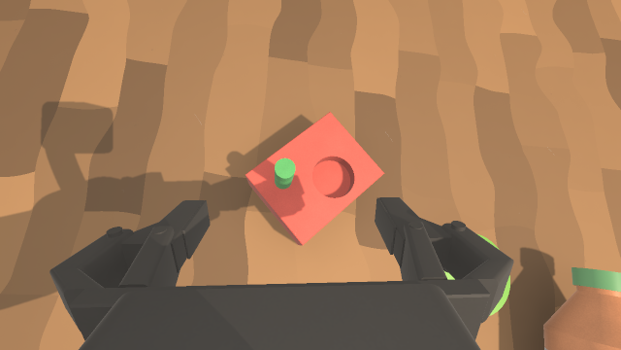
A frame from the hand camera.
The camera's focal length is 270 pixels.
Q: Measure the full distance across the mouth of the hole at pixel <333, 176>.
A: 3.1 centimetres
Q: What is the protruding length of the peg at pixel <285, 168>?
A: 3.3 centimetres
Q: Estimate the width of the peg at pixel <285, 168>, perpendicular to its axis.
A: 1.2 centimetres
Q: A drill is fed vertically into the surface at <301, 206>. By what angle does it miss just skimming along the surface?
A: 90 degrees
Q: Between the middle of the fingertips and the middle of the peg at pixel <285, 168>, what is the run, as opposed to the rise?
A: 2.9 centimetres
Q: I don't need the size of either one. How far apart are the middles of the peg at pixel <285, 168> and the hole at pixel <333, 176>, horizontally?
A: 3.7 centimetres
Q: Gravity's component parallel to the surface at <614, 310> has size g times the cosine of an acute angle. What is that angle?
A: 42 degrees
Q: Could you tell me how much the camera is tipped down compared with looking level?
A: 74 degrees
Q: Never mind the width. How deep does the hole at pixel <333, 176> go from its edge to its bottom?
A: 1.1 centimetres
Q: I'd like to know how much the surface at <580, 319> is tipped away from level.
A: 81 degrees
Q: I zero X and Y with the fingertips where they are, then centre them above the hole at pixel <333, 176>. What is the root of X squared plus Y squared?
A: 4.7 centimetres
